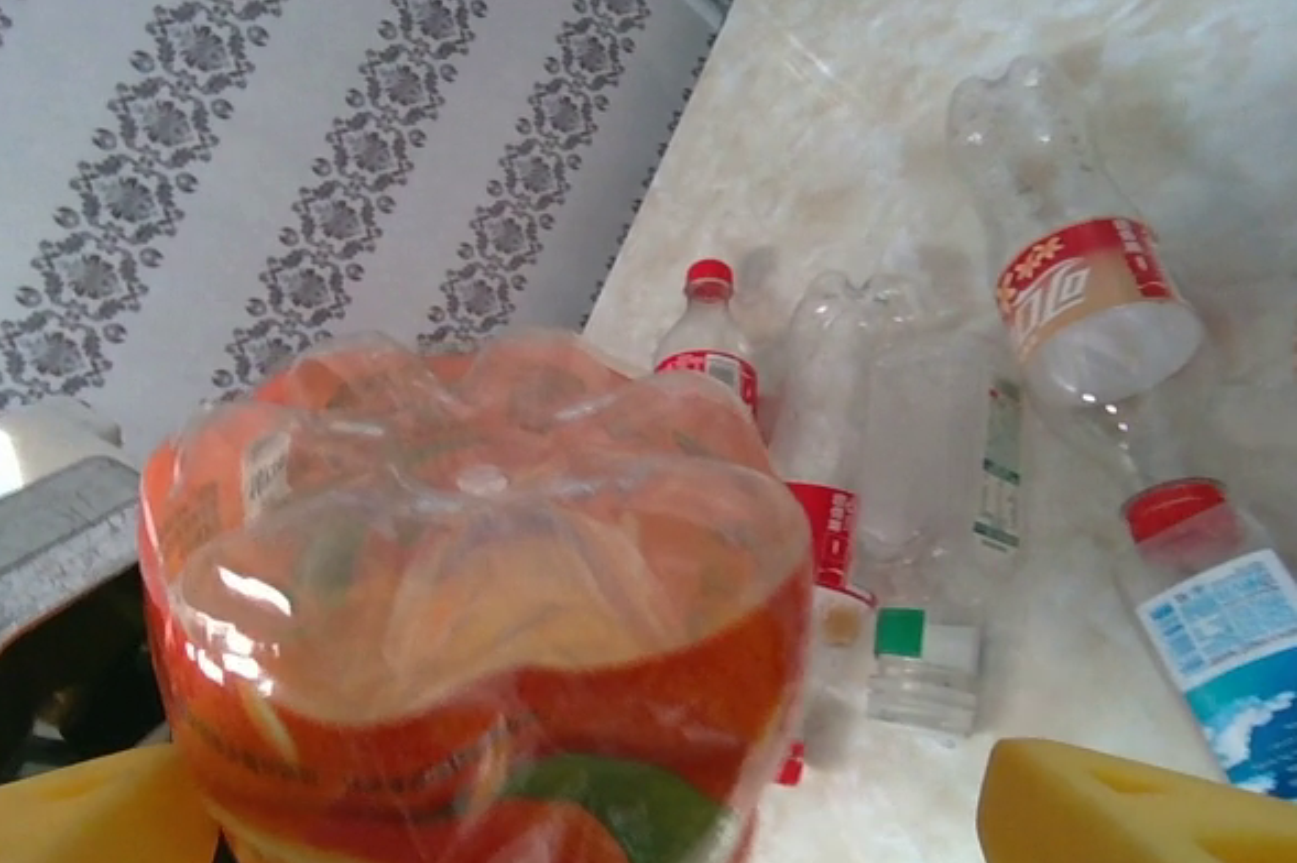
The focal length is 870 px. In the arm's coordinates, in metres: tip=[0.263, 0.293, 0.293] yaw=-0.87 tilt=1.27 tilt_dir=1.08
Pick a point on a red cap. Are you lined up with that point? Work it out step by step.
Red cap: at (1168, 505)
Going straight down, the gripper lands at: (598, 785)
Error right in the image: about 0.015 m
Error up in the image: about 0.128 m
Image right, in the arm's axes = (cos(yaw), sin(yaw)) = (cos(-0.87), sin(-0.87)) = (0.645, -0.764)
Image up, in the arm's axes = (-sin(yaw), cos(yaw)) = (0.764, 0.645)
Move = error right * image right + error up * image up = 0.015 * (0.645, -0.764) + 0.128 * (0.764, 0.645) = (0.107, 0.071) m
Goal = tip + move = (0.263, 0.293) + (0.107, 0.071) = (0.370, 0.364) m
Length of the move = sqrt(0.107^2 + 0.071^2) = 0.128 m
Lined up (within 0.02 m)? 0.128 >= 0.02, so no
